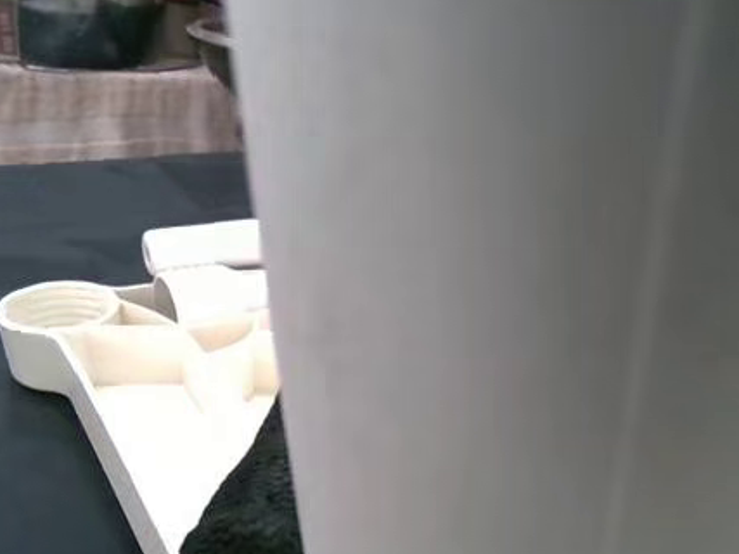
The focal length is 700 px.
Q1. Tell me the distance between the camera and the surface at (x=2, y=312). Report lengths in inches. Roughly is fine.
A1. 14

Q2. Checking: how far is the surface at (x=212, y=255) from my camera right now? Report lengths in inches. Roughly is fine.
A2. 16

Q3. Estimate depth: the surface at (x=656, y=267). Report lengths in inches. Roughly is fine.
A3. 2

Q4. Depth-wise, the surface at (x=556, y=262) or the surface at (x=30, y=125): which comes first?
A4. surface at (x=556, y=262)

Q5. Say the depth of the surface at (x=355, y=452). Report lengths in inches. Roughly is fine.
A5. 2

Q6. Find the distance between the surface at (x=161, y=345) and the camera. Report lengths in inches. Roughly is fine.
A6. 14

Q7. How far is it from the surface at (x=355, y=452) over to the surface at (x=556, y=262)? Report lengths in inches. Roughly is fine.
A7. 1

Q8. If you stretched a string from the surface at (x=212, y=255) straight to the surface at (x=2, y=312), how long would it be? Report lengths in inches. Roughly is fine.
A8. 4

